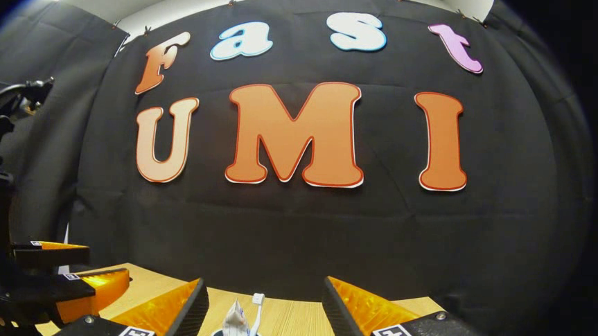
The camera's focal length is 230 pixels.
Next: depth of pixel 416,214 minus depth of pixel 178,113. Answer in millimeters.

roughly -128 millimetres

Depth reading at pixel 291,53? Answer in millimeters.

roughly 599 millimetres

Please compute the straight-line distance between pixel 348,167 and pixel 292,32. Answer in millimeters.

roughly 536 millimetres

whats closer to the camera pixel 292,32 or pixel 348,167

pixel 348,167

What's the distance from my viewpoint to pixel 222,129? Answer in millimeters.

roughly 593 millimetres

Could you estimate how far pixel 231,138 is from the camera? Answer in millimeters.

roughly 585 millimetres

